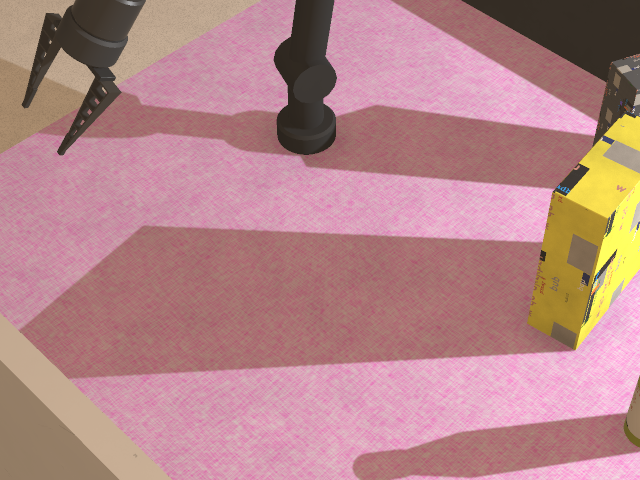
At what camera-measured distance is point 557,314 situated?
1387mm

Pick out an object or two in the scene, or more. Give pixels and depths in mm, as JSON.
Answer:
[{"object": "box", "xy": [590, 237], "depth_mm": 1271}]

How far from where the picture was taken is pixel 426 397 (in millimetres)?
1365

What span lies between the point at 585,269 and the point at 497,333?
0.535ft

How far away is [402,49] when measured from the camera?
178.4 cm

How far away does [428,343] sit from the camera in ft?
4.649

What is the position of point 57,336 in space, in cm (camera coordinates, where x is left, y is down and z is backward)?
(31.5, 11.6, -143.0)

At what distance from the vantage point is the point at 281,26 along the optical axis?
182.4cm

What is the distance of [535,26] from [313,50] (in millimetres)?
633

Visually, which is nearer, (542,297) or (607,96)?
(542,297)

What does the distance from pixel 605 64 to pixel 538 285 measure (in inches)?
27.44

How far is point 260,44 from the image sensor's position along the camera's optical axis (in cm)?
179.5

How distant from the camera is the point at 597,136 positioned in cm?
156.8

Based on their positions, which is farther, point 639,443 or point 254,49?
point 254,49

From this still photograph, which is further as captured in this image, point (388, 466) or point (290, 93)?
point (290, 93)

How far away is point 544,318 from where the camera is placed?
55.38 inches

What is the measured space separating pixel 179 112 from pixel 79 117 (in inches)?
11.68

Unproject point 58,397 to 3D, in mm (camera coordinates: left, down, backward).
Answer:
(148, 89, -672)
